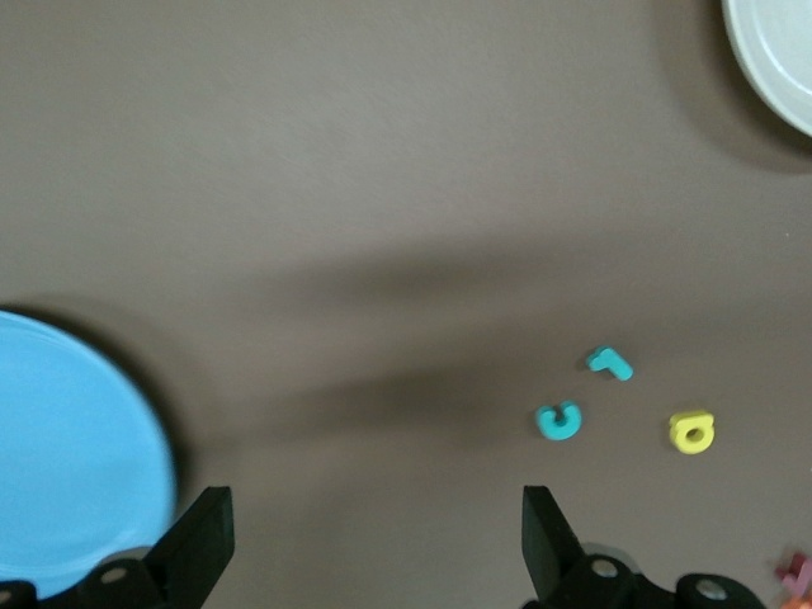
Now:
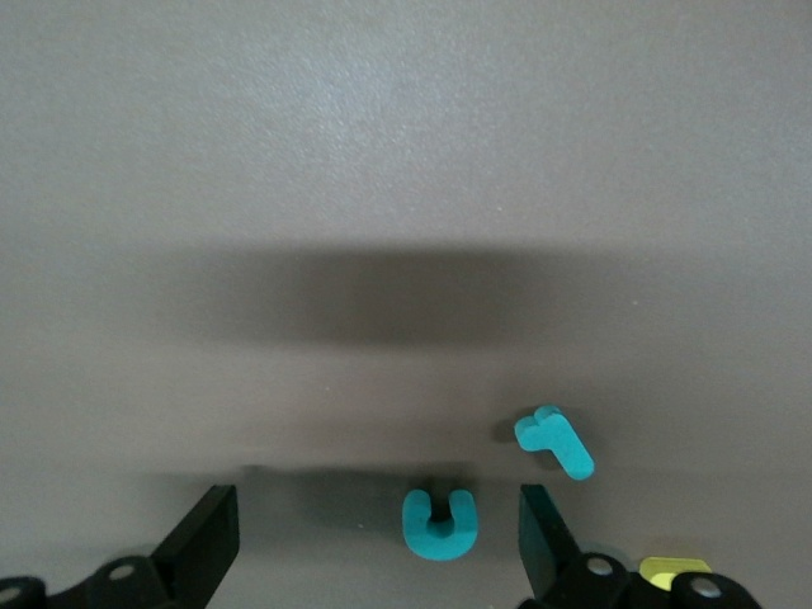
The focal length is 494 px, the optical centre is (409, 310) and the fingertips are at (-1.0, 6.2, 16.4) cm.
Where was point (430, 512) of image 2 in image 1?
[553, 413]
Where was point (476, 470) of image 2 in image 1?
[571, 387]
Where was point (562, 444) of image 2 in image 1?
[613, 363]
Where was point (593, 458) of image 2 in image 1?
[632, 366]
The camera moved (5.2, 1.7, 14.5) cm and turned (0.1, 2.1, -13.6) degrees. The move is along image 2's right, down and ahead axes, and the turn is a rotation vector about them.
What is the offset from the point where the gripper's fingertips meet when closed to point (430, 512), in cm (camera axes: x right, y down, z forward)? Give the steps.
Same point in image 1: (553, 413)
Lens distortion: small
Corrected for the turn = (553, 413) rotated by (-0.1, -2.1, 13.6) degrees = (506, 442)
Shift in x = 506 - 430 = 76 px
Pixels from centre = 506 - 409 = 97 px
Depth = (focal length * move right - pixels from centre * move ahead) / shift = (494 * 5.2 - 97 * 14.5) / 76 = (2568.8 - 1406.5) / 76 = 1162.3 / 76 = 15.3 cm
Right of the camera = (x - centre x) * depth / focal length = (430 - 409) * 15.3 / 494 = 0.7 cm
Down from the camera = (y - centre y) * depth / focal length = (512 - 310) * 15.3 / 494 = 6.3 cm
Offset = (right, down, depth) - fingertips = (0.7, 6.3, 15.3) - (-1.0, 6.2, 16.4) = (1.7, 0.1, -1.1) cm
Would closing now pinch that exact spot? yes
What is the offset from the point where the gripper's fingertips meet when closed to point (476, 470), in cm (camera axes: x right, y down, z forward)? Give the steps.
Same point in image 1: (571, 387)
Lens distortion: small
Corrected for the turn = (571, 387) rotated by (-0.1, -2.1, 13.6) degrees = (529, 421)
Shift in x = 529 - 476 = 53 px
Pixels from centre = 529 - 409 = 120 px
Depth = (focal length * move right - pixels from centre * move ahead) / shift = (494 * 5.2 - 120 * 14.5) / 53 = (2568.8 - 1740) / 53 = 828.8 / 53 = 15.6 cm
Right of the camera = (x - centre x) * depth / focal length = (476 - 409) * 15.6 / 494 = 2.1 cm
Down from the camera = (y - centre y) * depth / focal length = (470 - 310) * 15.6 / 494 = 5.1 cm
Offset = (right, down, depth) - fingertips = (2.1, 5.1, 15.6) - (-1.0, 6.2, 16.4) = (3.1, -1.1, -0.8) cm
Would closing now pinch that exact spot? maybe
